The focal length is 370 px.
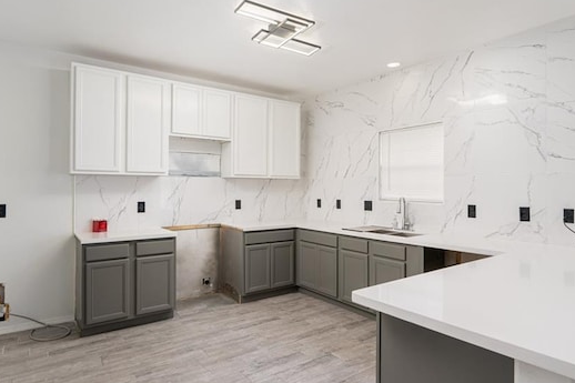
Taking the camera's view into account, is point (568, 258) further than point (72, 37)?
No

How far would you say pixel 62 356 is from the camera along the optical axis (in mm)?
2899

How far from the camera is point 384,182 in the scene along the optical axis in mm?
4190

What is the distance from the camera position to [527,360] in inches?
37.1

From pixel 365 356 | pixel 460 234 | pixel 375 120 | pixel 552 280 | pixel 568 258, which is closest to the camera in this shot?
pixel 552 280

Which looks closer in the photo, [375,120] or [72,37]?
[72,37]

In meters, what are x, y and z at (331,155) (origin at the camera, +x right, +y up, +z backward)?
(0.59, 0.47, -4.82)

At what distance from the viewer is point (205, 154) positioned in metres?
4.48

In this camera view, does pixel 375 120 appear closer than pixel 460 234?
No

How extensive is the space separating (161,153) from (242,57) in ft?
4.23

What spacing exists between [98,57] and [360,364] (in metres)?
3.68

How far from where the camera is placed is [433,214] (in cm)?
360

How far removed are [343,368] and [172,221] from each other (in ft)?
8.36

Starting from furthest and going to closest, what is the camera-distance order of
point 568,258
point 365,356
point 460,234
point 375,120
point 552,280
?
1. point 375,120
2. point 460,234
3. point 365,356
4. point 568,258
5. point 552,280

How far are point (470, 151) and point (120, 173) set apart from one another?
3.32 meters

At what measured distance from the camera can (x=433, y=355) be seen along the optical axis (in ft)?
4.54

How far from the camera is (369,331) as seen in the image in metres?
3.28

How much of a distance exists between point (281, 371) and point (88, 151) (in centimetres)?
257

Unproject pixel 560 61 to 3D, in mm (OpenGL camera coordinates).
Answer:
(2075, 989, -2674)

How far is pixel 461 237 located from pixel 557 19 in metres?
1.87

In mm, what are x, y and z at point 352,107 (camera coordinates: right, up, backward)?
(814, 1052, -4514)

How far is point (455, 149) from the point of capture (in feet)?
11.1

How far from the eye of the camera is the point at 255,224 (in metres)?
4.36
